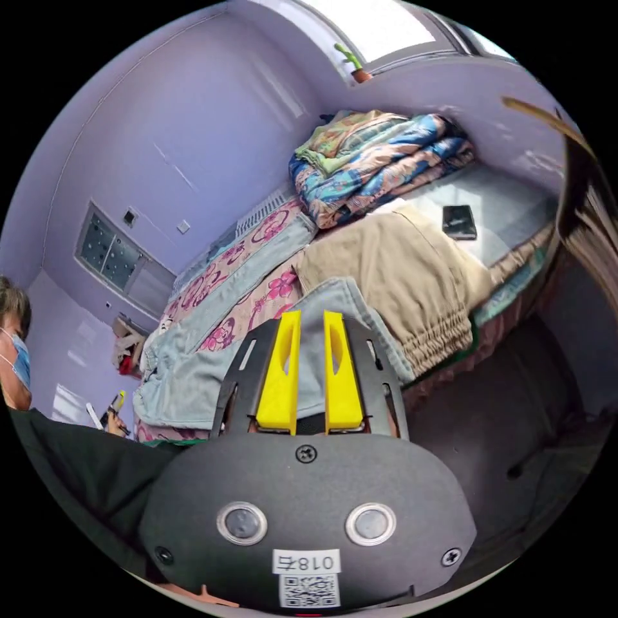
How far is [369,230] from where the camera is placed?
390 mm

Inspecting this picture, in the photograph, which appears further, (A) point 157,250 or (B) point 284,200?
(A) point 157,250

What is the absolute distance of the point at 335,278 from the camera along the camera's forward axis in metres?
0.34

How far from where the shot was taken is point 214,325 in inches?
25.91

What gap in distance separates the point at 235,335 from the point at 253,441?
571mm

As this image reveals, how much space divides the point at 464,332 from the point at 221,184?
6.087ft

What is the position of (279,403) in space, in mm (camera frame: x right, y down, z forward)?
(-13, 34, 65)

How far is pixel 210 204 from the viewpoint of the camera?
1.32m

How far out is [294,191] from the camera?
1.12 m

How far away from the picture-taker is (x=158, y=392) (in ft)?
2.13

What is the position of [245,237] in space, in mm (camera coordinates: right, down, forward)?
(-431, -506, 1070)

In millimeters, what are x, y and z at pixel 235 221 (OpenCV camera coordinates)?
(-727, -898, 1510)

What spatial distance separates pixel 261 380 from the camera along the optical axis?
73 mm

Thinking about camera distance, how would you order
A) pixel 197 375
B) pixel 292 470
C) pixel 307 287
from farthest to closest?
1. pixel 197 375
2. pixel 307 287
3. pixel 292 470

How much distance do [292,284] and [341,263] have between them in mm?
191

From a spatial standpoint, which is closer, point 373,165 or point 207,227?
point 373,165

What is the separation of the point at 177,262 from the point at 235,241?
1.02 metres

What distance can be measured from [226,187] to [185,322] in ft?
4.06

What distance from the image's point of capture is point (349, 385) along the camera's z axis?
2.83 inches

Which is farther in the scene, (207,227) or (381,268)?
(207,227)

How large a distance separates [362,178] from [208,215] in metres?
1.54

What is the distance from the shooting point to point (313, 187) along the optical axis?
2.050 ft

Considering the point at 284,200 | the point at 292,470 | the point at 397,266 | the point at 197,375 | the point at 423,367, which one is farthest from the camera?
the point at 284,200
